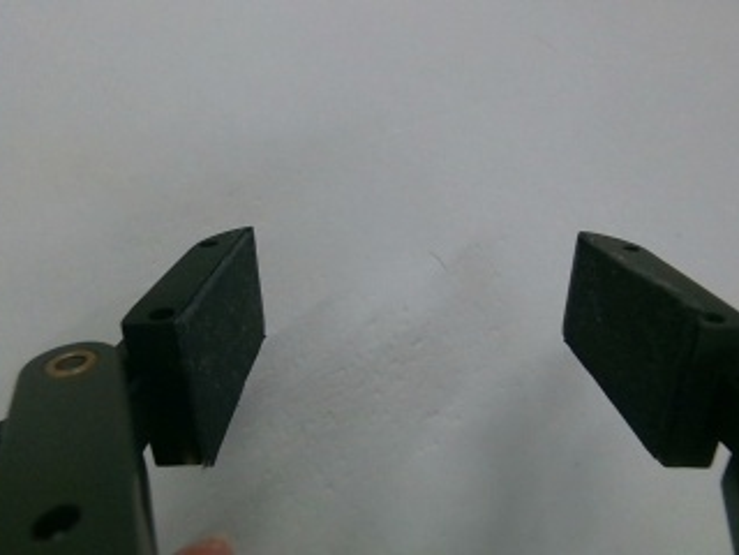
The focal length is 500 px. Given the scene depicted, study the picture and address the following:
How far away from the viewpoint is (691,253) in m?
0.144

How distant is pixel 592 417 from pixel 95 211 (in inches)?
5.28

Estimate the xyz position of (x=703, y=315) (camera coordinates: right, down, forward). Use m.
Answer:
(0.048, 0.005, 0.070)

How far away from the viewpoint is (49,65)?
6.18 inches

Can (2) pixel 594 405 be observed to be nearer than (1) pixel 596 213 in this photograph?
Yes

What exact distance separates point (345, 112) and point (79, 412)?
0.123 m

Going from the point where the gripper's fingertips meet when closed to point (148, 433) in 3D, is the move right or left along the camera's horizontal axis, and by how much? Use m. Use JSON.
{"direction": "left", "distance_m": 0.039}

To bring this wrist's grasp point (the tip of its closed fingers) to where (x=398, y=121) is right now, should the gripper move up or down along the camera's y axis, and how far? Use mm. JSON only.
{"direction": "up", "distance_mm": 45}

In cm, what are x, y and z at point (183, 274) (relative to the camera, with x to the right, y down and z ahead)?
(-3.0, -0.1, 8.1)

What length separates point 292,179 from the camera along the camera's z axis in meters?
0.144

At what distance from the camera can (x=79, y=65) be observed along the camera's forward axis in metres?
0.158

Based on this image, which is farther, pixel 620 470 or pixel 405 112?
pixel 405 112

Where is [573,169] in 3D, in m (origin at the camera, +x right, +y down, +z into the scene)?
(0.064, -0.034, 0.155)

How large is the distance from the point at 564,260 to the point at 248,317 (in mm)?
89

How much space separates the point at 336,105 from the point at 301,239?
2.07 inches

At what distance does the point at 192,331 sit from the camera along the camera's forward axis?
2.84 inches

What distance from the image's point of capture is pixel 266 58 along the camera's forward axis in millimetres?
167

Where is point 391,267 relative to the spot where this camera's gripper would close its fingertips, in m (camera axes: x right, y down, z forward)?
(-0.001, 0.002, 0.024)

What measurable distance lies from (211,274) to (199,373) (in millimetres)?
17

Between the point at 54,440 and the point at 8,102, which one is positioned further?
the point at 8,102

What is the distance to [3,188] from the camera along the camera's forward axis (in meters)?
0.133

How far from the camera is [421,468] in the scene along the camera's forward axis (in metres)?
0.107

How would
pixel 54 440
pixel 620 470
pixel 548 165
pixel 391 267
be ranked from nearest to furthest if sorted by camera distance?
pixel 54 440 < pixel 620 470 < pixel 391 267 < pixel 548 165

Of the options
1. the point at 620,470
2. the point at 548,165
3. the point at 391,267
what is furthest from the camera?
the point at 548,165

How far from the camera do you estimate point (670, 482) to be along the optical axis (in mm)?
109

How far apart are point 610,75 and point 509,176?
0.231 ft

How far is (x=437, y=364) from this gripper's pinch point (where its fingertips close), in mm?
29
